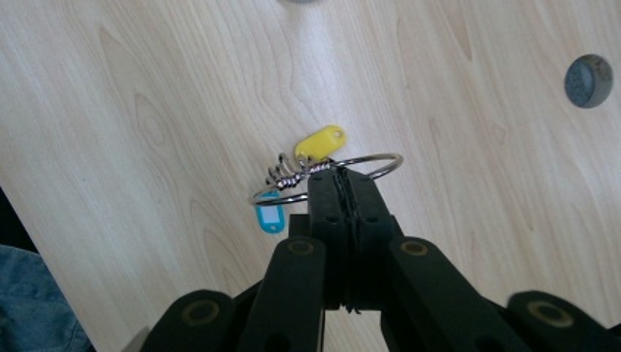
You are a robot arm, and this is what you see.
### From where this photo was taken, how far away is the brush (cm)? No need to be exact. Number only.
Not in this picture.

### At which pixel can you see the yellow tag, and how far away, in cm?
(320,141), 28 centimeters

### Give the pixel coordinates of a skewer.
Can't see any skewer.

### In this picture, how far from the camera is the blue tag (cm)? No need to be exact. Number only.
27

